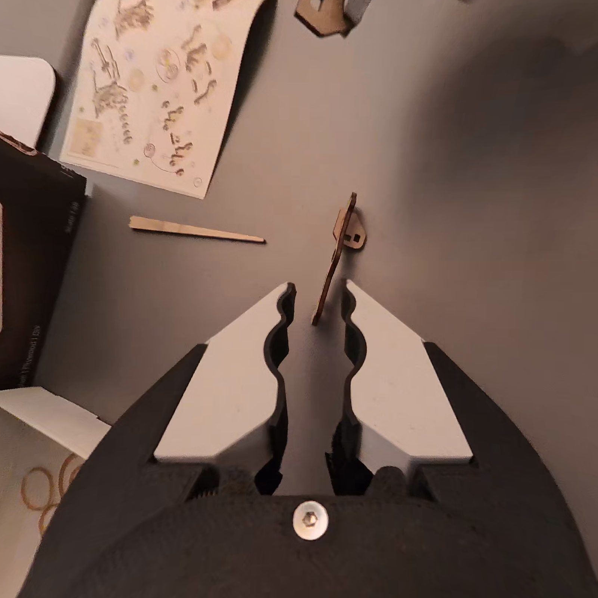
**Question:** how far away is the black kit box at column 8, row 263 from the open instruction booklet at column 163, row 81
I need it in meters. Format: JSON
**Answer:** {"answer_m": 0.159}

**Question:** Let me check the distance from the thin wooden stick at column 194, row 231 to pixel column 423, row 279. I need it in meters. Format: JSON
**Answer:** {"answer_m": 0.148}

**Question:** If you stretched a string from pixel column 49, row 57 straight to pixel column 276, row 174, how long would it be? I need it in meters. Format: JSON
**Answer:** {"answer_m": 0.249}

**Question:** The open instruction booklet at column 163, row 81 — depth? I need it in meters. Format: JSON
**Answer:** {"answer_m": 0.228}

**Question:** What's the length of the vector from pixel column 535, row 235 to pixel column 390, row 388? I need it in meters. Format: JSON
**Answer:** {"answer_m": 0.131}

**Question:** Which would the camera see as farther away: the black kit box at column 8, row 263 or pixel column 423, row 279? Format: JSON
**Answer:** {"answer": "black kit box at column 8, row 263"}

